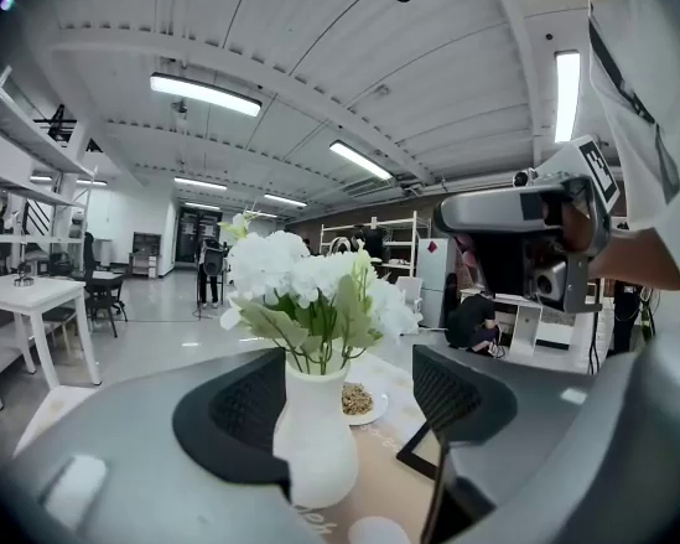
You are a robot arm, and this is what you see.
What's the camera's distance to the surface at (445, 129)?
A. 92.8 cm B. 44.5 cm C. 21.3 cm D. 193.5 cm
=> D. 193.5 cm
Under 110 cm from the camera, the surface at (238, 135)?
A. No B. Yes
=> A. No
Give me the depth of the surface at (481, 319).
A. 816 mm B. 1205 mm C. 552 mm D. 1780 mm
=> D. 1780 mm
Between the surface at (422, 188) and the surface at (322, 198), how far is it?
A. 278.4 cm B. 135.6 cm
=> A. 278.4 cm
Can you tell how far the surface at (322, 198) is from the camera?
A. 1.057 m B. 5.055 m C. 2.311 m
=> B. 5.055 m
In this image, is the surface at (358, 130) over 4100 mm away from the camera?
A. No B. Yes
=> A. No
